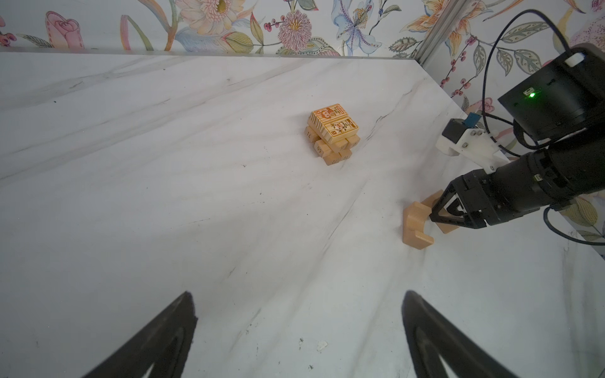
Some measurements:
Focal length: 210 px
> If I'm the end effector, what's the offset to the tower near (333, 134) from my fingertips? Reply in plain English.
Travel 5.7 cm to the right, 0.3 cm up and 26.6 cm forward.
